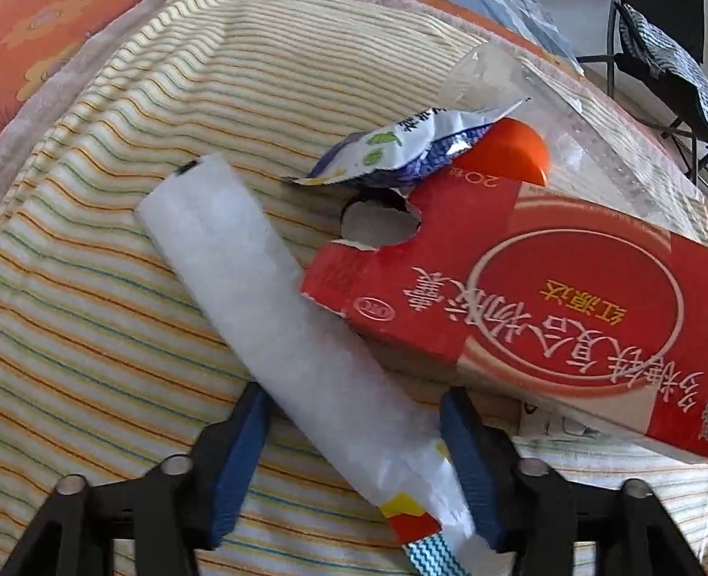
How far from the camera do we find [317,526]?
10.3 centimetres

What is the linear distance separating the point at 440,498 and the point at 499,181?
0.108 m

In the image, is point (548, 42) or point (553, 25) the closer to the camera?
point (548, 42)

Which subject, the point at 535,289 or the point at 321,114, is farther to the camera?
the point at 321,114

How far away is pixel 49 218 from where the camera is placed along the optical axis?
0.114 m

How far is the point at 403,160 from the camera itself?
4.52 inches

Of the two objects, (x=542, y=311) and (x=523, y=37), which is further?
(x=523, y=37)

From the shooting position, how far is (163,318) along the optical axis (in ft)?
0.382

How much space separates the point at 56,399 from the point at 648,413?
181mm

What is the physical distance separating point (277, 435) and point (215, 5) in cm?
28.1

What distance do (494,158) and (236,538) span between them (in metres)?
0.169

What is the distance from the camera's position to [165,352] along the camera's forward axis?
4.43 inches

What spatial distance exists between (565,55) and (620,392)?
0.546m

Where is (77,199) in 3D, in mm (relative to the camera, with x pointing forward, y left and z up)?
(123, 115, 38)

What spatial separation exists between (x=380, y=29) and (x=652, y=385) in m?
0.272

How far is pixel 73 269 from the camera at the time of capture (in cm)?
11.3

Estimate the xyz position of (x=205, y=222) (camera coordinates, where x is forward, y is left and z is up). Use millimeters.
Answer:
(121, 51, 23)

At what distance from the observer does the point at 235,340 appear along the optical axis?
0.118m

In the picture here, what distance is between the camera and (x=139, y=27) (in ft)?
0.602

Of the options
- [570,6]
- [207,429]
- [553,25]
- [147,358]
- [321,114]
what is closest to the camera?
[207,429]

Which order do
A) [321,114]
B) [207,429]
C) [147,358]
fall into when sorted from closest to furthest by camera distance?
[207,429]
[147,358]
[321,114]

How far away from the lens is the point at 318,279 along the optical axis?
0.375 feet

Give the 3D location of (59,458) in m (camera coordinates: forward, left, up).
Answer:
(0.086, 0.097, -0.055)
